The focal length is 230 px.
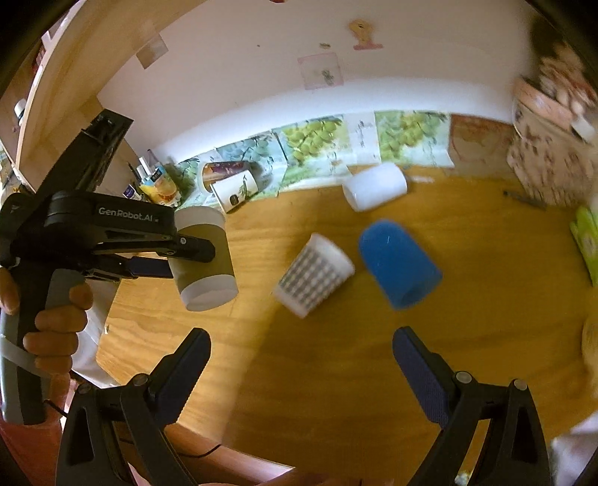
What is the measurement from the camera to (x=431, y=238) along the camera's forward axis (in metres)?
0.30

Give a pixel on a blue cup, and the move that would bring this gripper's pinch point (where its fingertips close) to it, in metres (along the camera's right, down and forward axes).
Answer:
(398, 262), offset (0.104, -0.038, 0.111)

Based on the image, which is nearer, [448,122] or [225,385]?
[225,385]

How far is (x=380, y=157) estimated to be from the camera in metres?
0.43

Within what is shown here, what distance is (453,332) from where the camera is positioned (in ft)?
0.75

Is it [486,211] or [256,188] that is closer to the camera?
[486,211]

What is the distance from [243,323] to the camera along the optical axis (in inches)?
12.54

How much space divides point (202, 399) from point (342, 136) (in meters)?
0.53

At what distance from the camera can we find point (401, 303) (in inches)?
9.38

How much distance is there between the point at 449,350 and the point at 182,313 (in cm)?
41.2

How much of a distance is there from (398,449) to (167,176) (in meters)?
0.71

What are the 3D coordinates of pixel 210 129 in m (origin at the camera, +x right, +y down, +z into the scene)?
(-0.208, -0.298, 0.422)

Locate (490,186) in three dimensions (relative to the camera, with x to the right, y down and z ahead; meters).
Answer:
(0.355, -0.147, 0.313)

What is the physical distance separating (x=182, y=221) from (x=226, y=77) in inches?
13.76

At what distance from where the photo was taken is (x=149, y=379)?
0.06 metres

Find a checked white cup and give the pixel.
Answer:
(314,275)

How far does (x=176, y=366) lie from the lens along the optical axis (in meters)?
0.07

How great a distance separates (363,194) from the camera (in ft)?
1.07

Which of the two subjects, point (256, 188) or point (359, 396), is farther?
point (256, 188)
